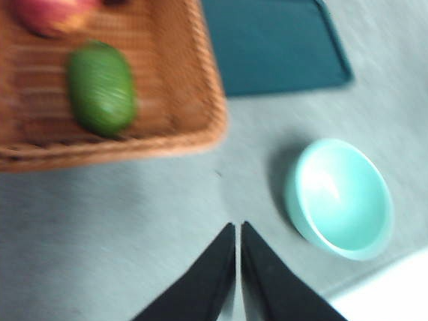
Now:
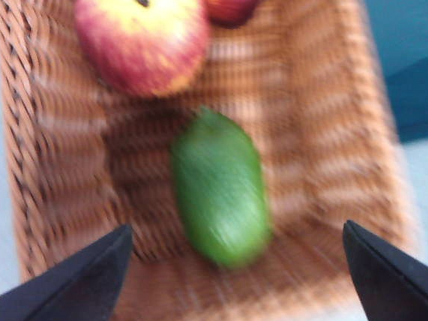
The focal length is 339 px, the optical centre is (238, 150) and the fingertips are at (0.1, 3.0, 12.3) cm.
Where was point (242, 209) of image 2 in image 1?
[115, 89]
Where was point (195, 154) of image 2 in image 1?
[86, 56]
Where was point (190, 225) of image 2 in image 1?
[77, 96]
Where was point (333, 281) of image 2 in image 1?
[177, 137]
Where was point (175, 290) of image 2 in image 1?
[64, 134]
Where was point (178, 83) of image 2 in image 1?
[75, 20]
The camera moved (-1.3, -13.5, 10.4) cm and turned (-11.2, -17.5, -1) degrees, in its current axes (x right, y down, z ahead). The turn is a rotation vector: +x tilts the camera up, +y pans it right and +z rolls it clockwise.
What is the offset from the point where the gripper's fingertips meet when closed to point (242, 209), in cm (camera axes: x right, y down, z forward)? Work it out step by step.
In image 1: (115, 89)
Lens distortion: small
Corrected for the turn = (115, 89) rotated by (11.2, 17.5, 1) degrees = (222, 22)
Shift in y = 22 - 209 = -187 px
Pixels from centre = 22 - 150 = -128 px
Depth = (focal length * move down - pixels from centre * move ahead) / shift = (339 * (-13.5) - (-128) * 10.4) / (-187) = (-4576.5 - (-1331.2)) / (-187) = -3245.3 / (-187) = 17.4 cm
Right of the camera = (x - centre x) * depth / focal length = (242 - 238) * 17.4 / 339 = 0.2 cm
Down from the camera = (y - centre y) * depth / focal length = (209 - 150) * 17.4 / 339 = 3.0 cm
From the fingertips = (right, down, depth) - fingertips = (0.2, 3.0, 17.4) - (0.1, 3.0, 12.3) = (0.1, 0.0, 5.1) cm
Would the fingertips close on that exact spot? no
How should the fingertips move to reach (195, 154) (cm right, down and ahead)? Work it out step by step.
In image 1: (86, 56)
Lens distortion: small
Corrected for the turn = (86, 56) rotated by (11.2, 17.5, 1) degrees = (194, -11)
Shift in y = -11 - 154 = -165 px
Pixels from centre = -11 - 150 = -161 px
Depth = (focal length * move down - pixels from centre * move ahead) / shift = (339 * (-13.5) - (-161) * 10.4) / (-165) = (-4576.5 - (-1674.4)) / (-165) = -2902.1 / (-165) = 17.6 cm
Right of the camera = (x - centre x) * depth / focal length = (195 - 238) * 17.6 / 339 = -2.2 cm
Down from the camera = (y - centre y) * depth / focal length = (154 - 150) * 17.6 / 339 = 0.2 cm
From the fingertips = (right, down, depth) - fingertips = (-2.2, 0.2, 17.6) - (0.1, 3.0, 12.3) = (-2.3, -2.8, 5.3) cm
Would the fingertips close on that exact spot? no
